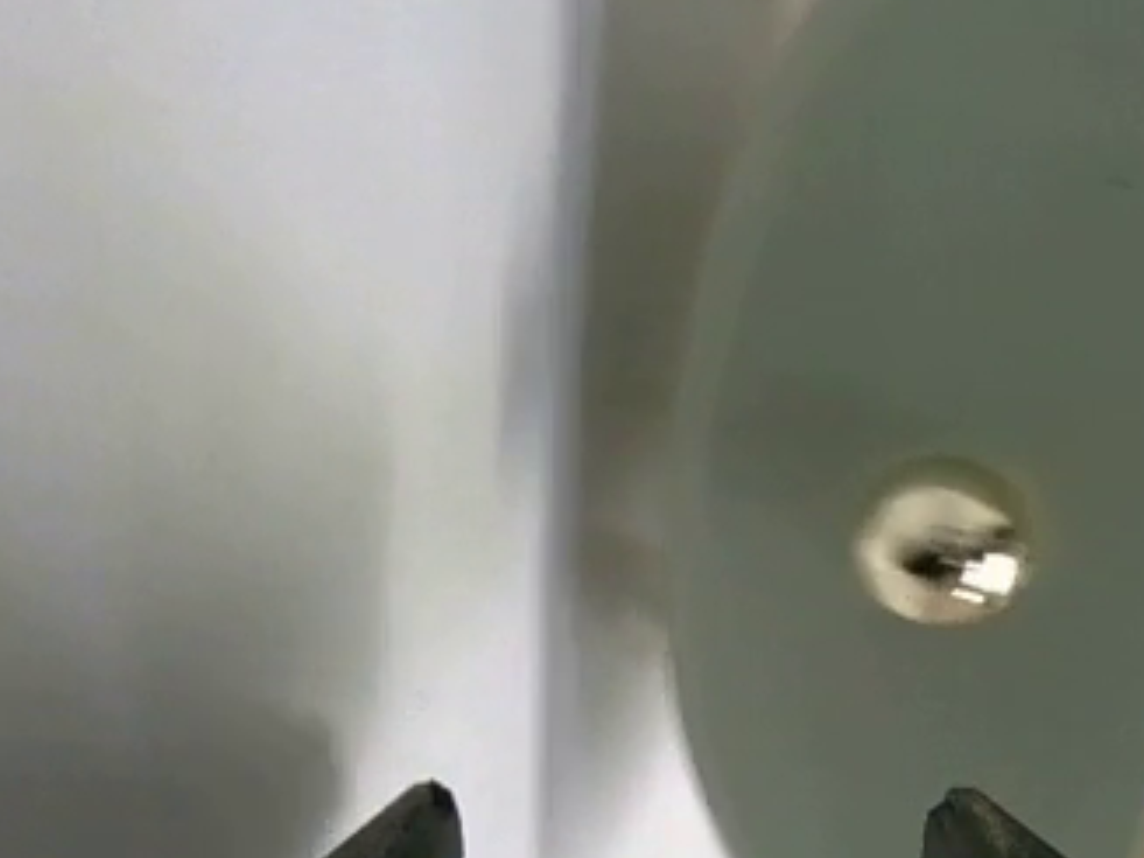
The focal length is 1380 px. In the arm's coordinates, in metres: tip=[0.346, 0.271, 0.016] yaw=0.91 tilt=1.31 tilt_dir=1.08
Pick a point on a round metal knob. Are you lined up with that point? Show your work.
Round metal knob: pixel (939, 544)
Spot straight below the gripper: (364, 746)
Gap right in the picture ≈ 0.049 m
Gap up in the picture ≈ 0.005 m
Picture right, in the arm's axes = (cos(yaw), sin(yaw)) = (cos(0.91), sin(0.91)) = (0.614, 0.790)
Picture up, in the arm's axes = (-sin(yaw), cos(yaw)) = (-0.790, 0.614)
Move = gap right × picture right + gap up × picture up = 0.049 × (0.614, 0.790) + 0.005 × (-0.790, 0.614) = (0.026, 0.042) m
Goal = tip + move = (0.346, 0.271) + (0.026, 0.042) = (0.372, 0.313) m
Distance to move = √(0.026² + 0.042²) = 0.049 m
Lined up (within 0.02 m)? 0.049 ≥ 0.02, so no
